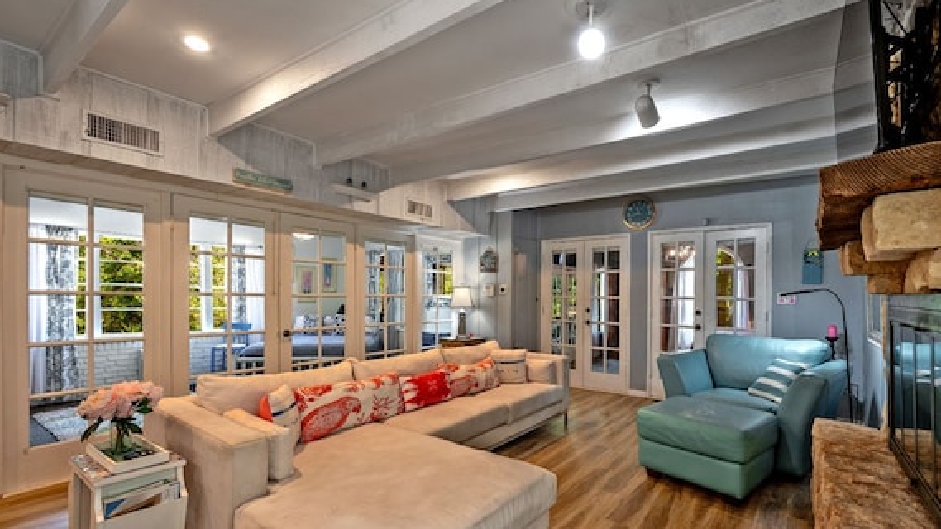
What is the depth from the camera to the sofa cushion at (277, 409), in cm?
227.9
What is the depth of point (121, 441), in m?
1.82
